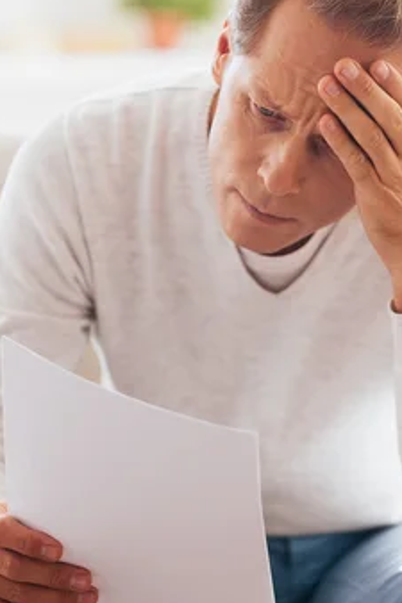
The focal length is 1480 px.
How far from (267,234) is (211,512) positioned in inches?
12.6

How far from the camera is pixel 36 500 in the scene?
4.04 feet

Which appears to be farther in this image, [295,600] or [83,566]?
[295,600]

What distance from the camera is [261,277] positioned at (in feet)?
5.08

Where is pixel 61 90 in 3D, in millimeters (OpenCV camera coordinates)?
(-367, -557, 3928)

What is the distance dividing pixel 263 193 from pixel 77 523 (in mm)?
353

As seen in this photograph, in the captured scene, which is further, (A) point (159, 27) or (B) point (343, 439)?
(A) point (159, 27)

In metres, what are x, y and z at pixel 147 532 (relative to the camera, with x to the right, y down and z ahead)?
(-0.04, 0.19, 1.22)

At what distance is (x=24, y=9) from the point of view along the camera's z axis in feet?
13.0

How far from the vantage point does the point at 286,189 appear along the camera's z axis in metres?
1.34

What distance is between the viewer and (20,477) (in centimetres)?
122

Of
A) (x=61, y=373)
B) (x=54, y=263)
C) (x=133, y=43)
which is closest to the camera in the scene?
(x=61, y=373)

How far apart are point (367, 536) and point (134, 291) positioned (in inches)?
15.0

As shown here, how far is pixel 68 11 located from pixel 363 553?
2.69 meters

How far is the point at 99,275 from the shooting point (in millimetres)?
1557

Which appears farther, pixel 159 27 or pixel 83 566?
pixel 159 27

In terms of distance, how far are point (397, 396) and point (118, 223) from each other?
361 mm

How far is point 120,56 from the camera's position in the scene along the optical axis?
3881 millimetres

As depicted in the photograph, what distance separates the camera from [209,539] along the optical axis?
121cm

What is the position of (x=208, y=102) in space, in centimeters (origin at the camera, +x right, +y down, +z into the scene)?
(1, -21, 156)

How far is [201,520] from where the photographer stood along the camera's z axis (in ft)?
3.95

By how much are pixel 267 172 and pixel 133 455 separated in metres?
0.31

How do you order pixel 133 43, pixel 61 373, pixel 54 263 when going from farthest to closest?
pixel 133 43
pixel 54 263
pixel 61 373
